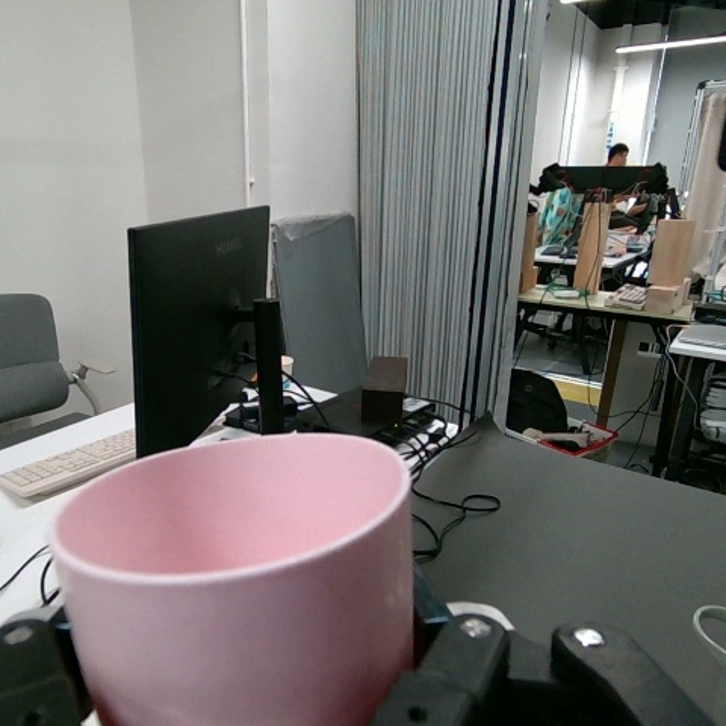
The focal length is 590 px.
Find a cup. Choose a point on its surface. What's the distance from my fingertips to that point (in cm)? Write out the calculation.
Where the fingertips would meet: at (266, 590), depth ≈ 16.4 cm
Cup: at (235, 573), depth ≈ 9.1 cm
Ahead = object depth - fingertip depth = 9.1 - 16.4 = -7.3 cm
Right of the fingertips ≈ 0.0 cm
Down from the fingertips ≈ -3.1 cm
Distance = √(ahead² + right² + down²) = √((-7.3)² + 0.0² + (-3.1)²) = 7.9 cm
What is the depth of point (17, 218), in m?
2.178
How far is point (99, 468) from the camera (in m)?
1.080
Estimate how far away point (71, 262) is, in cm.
238.7
